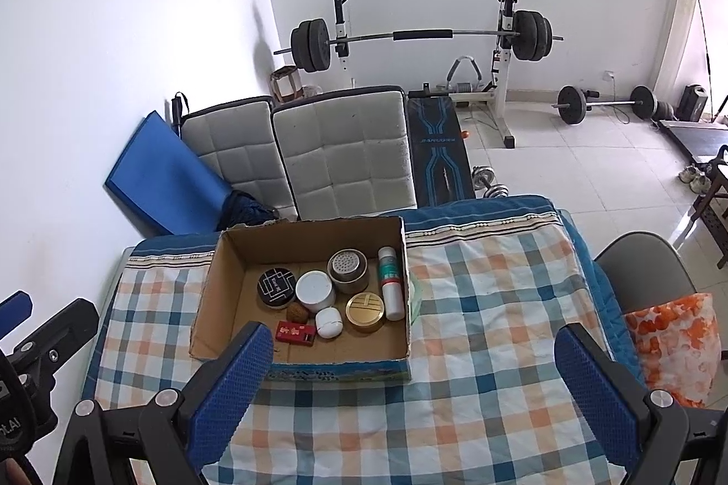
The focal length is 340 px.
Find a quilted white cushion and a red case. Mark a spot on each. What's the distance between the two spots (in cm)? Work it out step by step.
Quilted white cushion: pixel (343, 147), depth: about 96.1 cm
Red case: pixel (297, 334), depth: about 52.2 cm
Offset in the image plane: about 41.0 cm
Depth offset = 96.1 - 52.2 = 43.9 cm
Total distance = sqrt(offset in the image plane^2 + depth offset^2) = sqrt(41.0^2 + 43.9^2) = 60.1 cm
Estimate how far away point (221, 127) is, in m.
0.96
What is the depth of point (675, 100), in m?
2.21
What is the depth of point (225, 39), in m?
1.24
